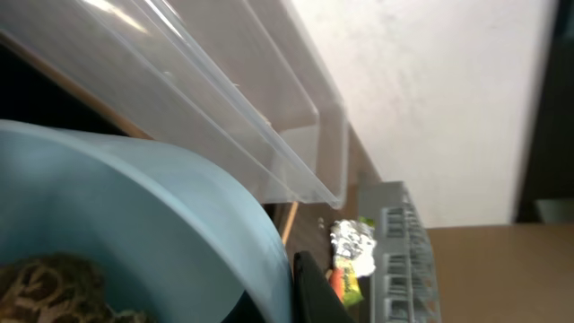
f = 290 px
<question>what depth is the surface at (499, 245) at</question>
<answer>about 104.3 cm</answer>
<question>Say the depth of the surface at (326, 241).</question>
<answer>about 46.9 cm</answer>
<question>Report the point-to-point distance between the surface at (174, 80) and the surface at (499, 245).</question>
<answer>about 125.4 cm</answer>
<question>How far away does the surface at (551, 38) sit from the point where this was shot?</question>
<answer>about 46.7 cm</answer>
<question>What's the camera depth reading for the surface at (453, 221)?</question>
<answer>about 110.2 cm</answer>
<question>How far into the scene is the surface at (174, 80), counting from the camera?</question>
<answer>about 16.4 cm</answer>
